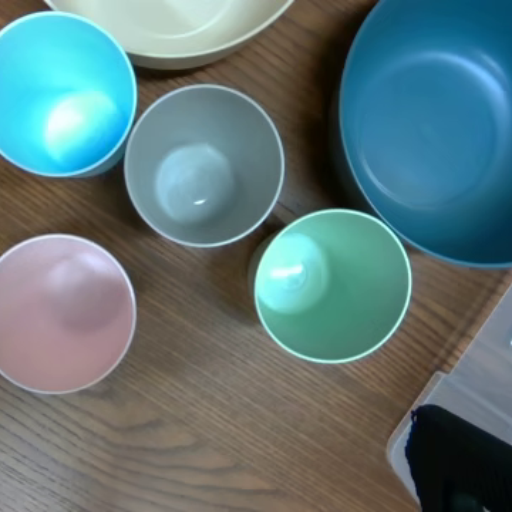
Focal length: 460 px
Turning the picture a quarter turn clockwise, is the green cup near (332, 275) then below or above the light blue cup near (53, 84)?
below
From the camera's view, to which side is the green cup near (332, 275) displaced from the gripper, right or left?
right
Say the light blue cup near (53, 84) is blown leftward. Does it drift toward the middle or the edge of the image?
the edge
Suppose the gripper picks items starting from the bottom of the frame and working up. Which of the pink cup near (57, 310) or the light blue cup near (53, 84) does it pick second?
the light blue cup
